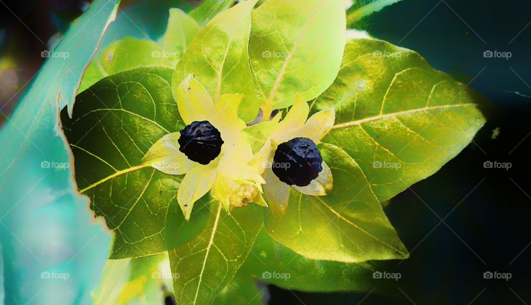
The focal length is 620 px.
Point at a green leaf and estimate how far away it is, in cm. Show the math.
Pixel: (121, 153)
Opposite edges: (119, 74), (136, 256)
Size in pixels = √((136 − 119)² + (256 − 74)²) = 183 px
Physical size ≈ 3.0 cm
Depth = focal length × physical size ÷ size in pixels = 620 × 3.0 ÷ 183 = 10.2 cm
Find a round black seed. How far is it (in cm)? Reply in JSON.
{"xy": [297, 162], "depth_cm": 9.5}
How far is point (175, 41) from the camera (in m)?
0.109
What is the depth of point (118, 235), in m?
0.104
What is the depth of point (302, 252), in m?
0.103
